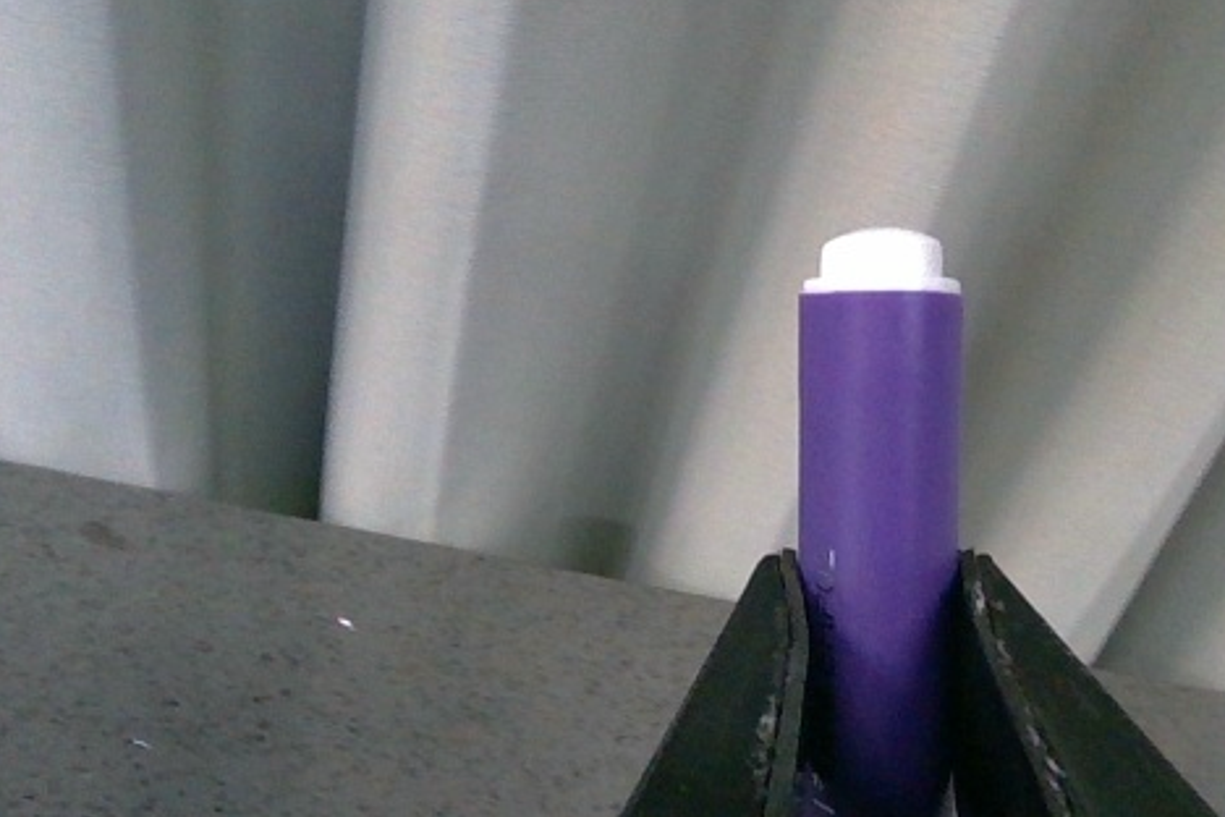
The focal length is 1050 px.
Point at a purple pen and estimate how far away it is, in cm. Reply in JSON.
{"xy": [880, 307], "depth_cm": 8.9}
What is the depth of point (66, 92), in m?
0.30
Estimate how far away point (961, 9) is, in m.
0.29
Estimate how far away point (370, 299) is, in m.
0.34
